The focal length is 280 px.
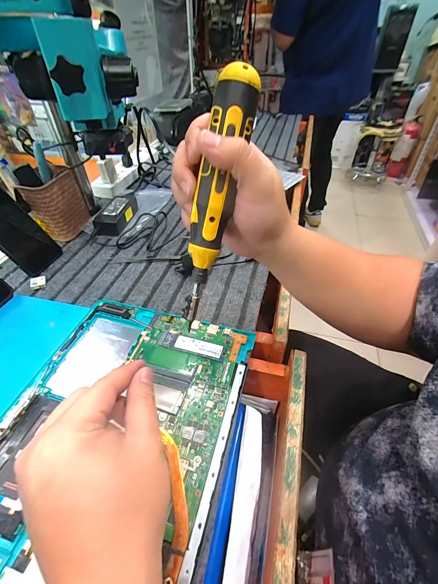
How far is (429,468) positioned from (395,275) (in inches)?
7.50

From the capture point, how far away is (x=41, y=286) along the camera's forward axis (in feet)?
1.426

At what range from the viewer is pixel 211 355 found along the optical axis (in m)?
0.334

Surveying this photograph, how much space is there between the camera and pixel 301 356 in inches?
13.66

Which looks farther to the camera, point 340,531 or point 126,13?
point 126,13

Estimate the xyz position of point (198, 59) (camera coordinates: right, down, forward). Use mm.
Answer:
(-81, -904, 1079)

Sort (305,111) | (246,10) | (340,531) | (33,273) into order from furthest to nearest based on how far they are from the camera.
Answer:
(305,111) → (246,10) → (33,273) → (340,531)

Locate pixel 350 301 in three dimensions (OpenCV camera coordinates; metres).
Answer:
(0.148, 0.011, 0.312)

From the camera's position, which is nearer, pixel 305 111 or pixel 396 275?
pixel 396 275

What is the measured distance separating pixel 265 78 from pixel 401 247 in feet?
4.197

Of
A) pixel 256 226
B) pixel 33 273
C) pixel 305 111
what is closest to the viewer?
pixel 256 226

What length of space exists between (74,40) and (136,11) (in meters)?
0.565

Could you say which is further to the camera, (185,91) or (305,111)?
(305,111)

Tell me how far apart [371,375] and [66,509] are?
50.7 cm

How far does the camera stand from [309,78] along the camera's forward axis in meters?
1.210

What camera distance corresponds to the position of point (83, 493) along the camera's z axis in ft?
0.483

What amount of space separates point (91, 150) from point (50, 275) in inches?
9.45

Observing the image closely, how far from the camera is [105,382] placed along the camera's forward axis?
0.199 m

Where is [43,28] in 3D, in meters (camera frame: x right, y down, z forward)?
(-0.204, -0.306, 0.323)

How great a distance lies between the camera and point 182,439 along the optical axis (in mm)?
269

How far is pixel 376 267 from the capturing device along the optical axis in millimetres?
319

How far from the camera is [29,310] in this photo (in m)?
0.399

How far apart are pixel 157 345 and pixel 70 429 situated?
18.4cm
